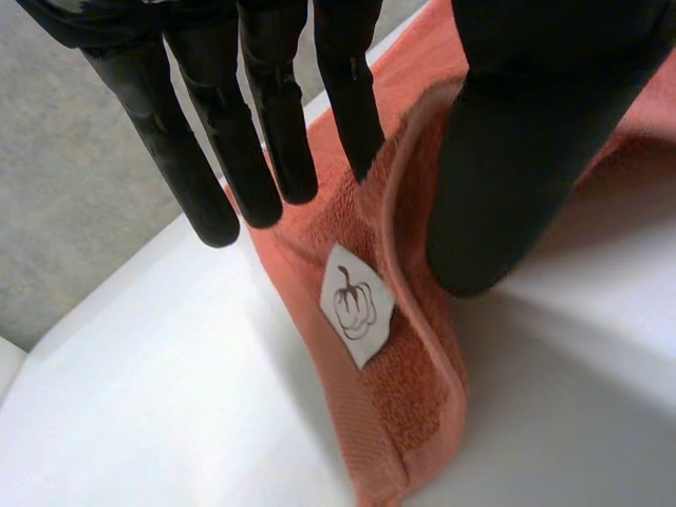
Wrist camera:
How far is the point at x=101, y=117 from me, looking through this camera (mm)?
561 millimetres
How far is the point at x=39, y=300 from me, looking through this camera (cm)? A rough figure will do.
59 centimetres
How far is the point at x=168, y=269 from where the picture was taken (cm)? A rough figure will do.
47 centimetres
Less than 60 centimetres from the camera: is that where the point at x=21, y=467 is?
yes
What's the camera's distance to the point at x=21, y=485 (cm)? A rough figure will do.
30 centimetres
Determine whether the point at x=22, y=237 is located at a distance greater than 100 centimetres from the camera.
no
